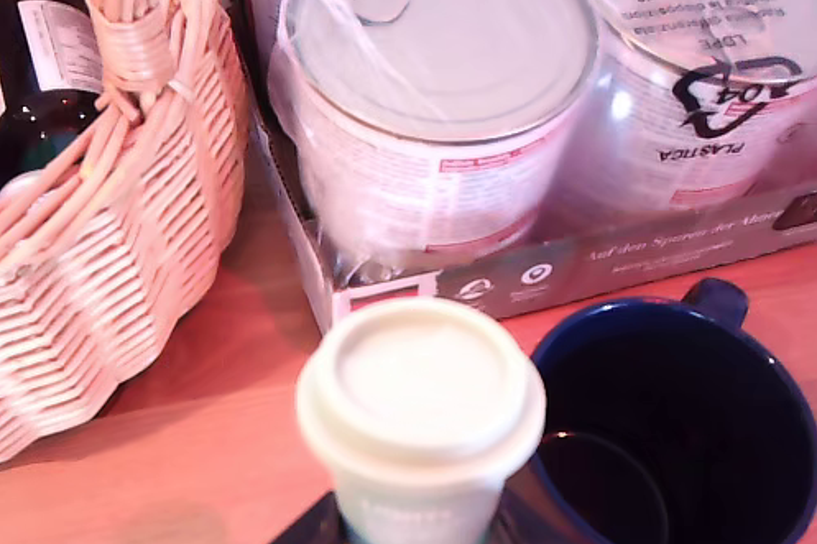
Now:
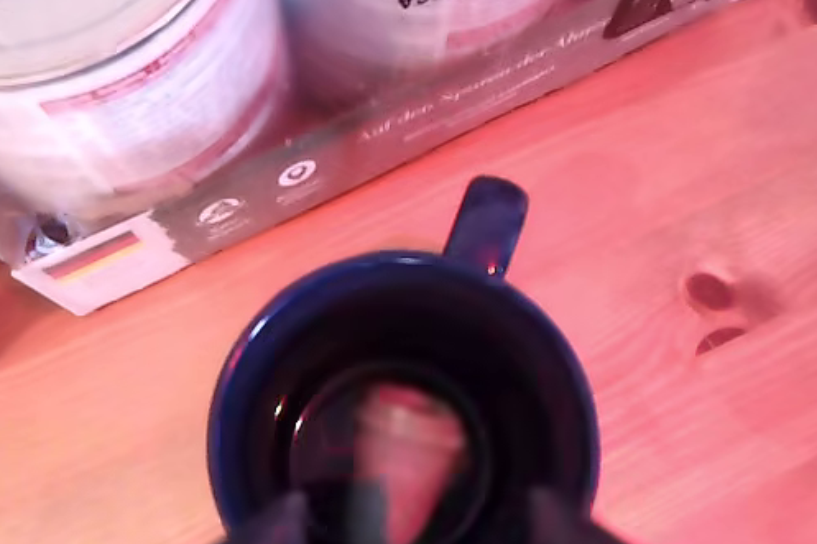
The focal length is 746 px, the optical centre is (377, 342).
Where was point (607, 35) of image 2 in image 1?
[775, 226]
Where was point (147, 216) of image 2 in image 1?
[435, 274]
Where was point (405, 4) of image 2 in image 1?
[663, 157]
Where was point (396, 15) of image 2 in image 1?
[646, 169]
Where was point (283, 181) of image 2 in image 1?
[524, 278]
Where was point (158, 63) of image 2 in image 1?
[519, 151]
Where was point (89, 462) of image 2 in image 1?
[321, 473]
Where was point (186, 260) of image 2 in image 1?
hidden
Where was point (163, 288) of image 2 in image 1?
hidden
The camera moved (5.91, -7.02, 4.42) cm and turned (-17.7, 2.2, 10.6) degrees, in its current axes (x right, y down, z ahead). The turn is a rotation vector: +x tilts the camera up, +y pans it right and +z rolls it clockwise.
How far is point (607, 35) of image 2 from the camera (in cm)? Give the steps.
In image 1: (775, 226)
Lens distortion: small
Corrected for the turn = (775, 226) rotated by (17.7, -2.2, -10.6) degrees = (731, -104)
Disparity in y = -104 - 35 = -139 px
Pixels from centre = -104 - 342 = -446 px
Depth = (focal length · move down - pixels from centre · move ahead) / disparity = (746 · (-7.02) - (-446) · 4.42) / (-139) = (-5236.92 - (-1971.32)) / (-139) = -3265.6 / (-139) = 23.5 cm
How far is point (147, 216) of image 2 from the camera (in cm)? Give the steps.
In image 1: (435, 274)
Lens distortion: small
Corrected for the turn = (435, 274) rotated by (17.7, -2.2, -10.6) degrees = (373, 21)
Disparity in x = 373 - 147 = 226 px
Pixels from centre = 373 - 377 = -4 px
Depth = (focal length · move right - pixels from centre · move ahead) / disparity = (746 · 5.91 - (-4) · 4.42) / 226 = (4408.86 - (-17.68)) / 226 = 4426.54 / 226 = 19.6 cm
